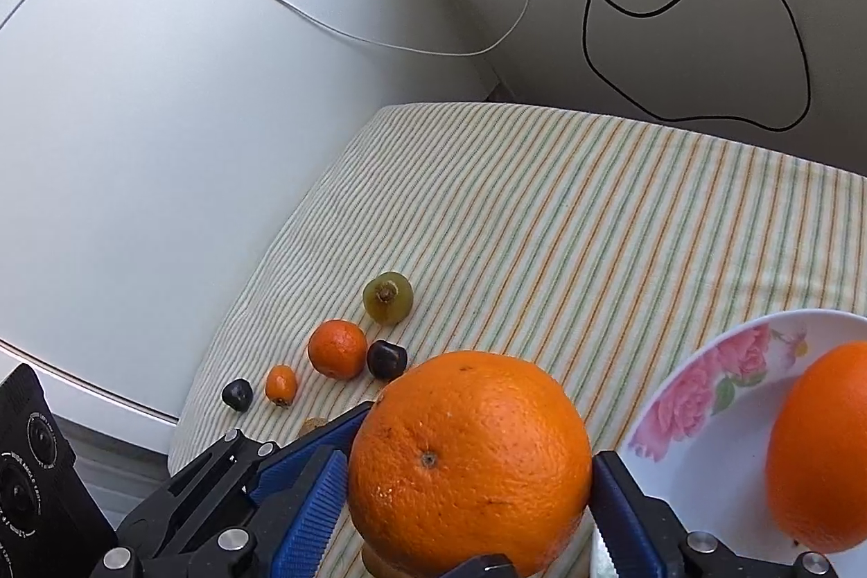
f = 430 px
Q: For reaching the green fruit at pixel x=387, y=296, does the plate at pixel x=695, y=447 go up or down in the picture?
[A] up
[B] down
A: A
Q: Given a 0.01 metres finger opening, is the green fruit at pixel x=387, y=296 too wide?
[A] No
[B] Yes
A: B
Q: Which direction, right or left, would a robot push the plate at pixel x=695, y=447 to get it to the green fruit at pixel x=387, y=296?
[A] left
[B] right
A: A
